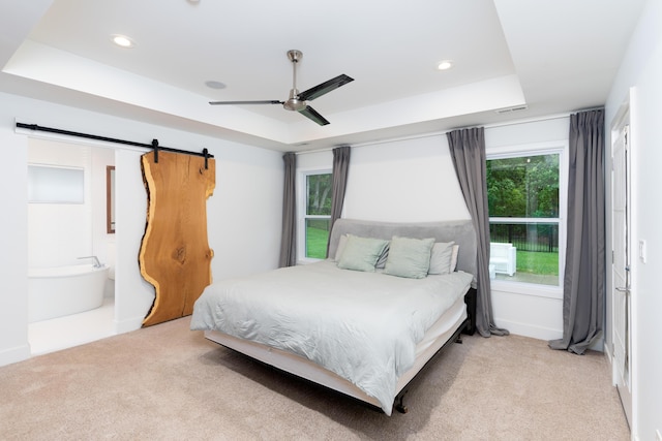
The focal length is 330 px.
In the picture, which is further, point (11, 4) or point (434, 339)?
point (434, 339)

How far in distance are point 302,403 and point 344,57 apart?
2.80 m

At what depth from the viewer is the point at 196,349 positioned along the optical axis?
3.19 meters

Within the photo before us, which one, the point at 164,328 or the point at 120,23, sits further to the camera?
the point at 164,328

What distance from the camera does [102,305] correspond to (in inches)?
183

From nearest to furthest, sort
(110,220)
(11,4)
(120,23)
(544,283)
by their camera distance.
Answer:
(11,4) → (120,23) → (544,283) → (110,220)

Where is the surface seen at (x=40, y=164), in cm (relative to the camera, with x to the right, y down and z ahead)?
(-408, -78, 457)

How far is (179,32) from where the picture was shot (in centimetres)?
245

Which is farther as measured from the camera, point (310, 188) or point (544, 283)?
point (310, 188)

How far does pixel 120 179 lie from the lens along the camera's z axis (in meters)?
3.65

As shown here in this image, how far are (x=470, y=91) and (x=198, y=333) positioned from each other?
394cm

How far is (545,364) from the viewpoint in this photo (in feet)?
9.58

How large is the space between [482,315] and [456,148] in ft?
6.44

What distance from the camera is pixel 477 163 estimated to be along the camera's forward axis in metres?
3.76

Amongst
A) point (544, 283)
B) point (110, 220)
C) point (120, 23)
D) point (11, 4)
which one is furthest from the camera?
point (110, 220)

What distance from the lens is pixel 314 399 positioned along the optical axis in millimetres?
2381

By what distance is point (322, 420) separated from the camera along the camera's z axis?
2121mm

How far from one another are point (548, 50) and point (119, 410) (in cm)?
374

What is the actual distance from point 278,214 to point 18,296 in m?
3.40

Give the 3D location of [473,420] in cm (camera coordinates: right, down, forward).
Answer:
(92, 130, 211)

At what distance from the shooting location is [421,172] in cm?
428

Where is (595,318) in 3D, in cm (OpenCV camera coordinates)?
(252, 94, 310)

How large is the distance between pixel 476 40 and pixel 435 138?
167 cm
